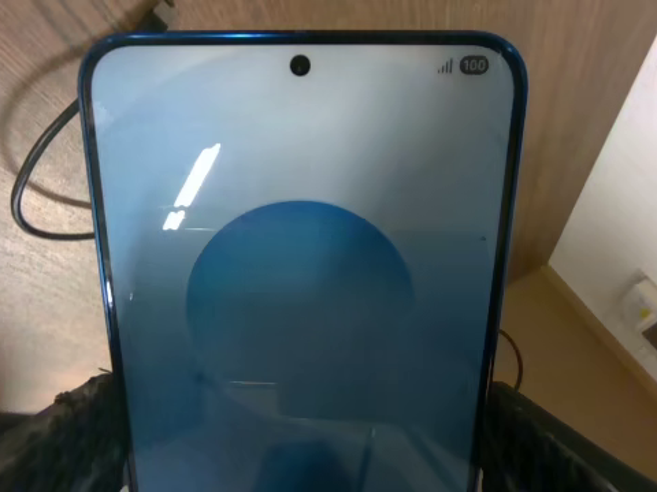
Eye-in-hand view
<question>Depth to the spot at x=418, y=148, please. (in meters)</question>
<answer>0.077 meters.</answer>
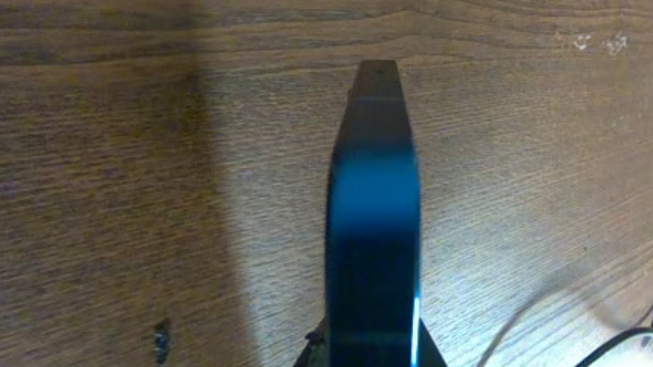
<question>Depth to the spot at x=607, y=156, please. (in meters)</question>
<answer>0.268 meters.</answer>
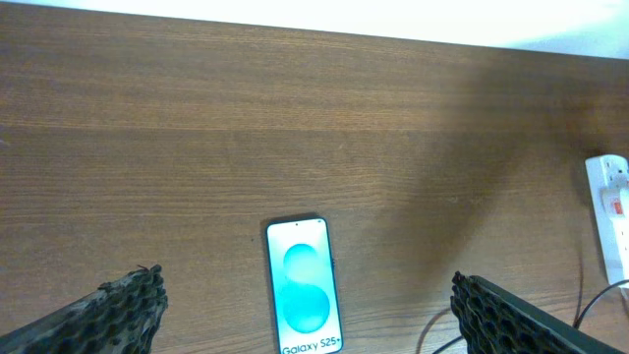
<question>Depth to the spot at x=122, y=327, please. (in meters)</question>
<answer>0.079 meters.</answer>
